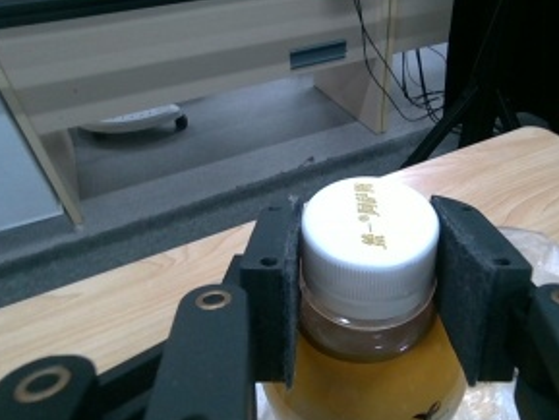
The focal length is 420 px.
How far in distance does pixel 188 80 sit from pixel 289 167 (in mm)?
480

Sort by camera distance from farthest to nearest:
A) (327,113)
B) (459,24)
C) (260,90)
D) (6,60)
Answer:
(260,90) > (327,113) > (459,24) > (6,60)

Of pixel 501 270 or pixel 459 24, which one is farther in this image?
pixel 459 24

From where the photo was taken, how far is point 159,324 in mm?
355

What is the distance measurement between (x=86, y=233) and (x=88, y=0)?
2.661 feet

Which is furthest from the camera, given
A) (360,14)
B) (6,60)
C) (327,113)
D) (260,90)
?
(260,90)

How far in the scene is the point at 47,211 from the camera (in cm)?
139.5

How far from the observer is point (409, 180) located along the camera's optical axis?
473mm

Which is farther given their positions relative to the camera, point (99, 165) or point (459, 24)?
point (99, 165)

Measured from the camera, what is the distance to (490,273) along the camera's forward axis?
6.5cm

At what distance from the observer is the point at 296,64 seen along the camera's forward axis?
4.730ft

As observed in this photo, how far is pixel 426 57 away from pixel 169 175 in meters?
1.144

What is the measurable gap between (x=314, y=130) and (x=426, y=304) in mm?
1760

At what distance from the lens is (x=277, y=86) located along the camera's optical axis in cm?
218.3

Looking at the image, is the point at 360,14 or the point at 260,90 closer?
the point at 360,14

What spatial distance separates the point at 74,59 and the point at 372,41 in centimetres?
95.3

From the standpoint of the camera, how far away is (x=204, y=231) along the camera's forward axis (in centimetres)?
137.5

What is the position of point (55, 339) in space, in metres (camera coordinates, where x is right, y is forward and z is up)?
(-0.178, 0.354, -0.104)

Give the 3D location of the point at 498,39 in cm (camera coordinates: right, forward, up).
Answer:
(66.3, 120.5, 51.8)

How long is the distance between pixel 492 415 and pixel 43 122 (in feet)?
4.351

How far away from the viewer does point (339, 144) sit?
1.694 m

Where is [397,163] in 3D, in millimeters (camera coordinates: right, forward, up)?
(449, 1557, 176)

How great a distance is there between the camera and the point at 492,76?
1.276m
